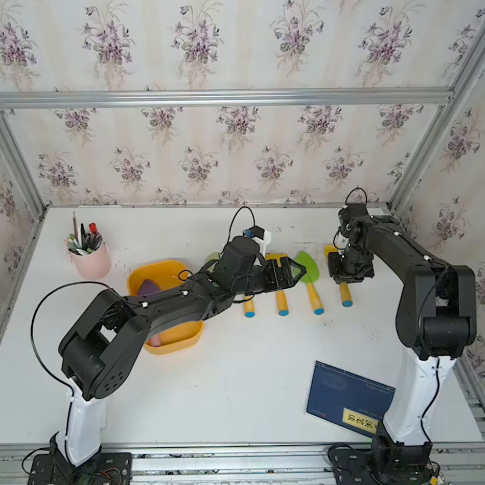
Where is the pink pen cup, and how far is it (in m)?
(87, 250), 0.958 m
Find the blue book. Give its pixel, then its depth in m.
(358, 402), 0.836 m
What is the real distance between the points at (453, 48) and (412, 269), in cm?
67.2
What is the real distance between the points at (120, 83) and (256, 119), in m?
0.38
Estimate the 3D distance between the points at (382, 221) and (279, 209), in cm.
52.2
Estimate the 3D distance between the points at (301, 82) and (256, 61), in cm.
13.5
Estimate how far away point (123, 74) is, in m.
0.94
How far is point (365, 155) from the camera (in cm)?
114.6
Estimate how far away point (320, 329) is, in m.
0.96
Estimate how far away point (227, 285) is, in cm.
70.9
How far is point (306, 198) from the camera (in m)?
1.26
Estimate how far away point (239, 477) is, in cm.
75.1
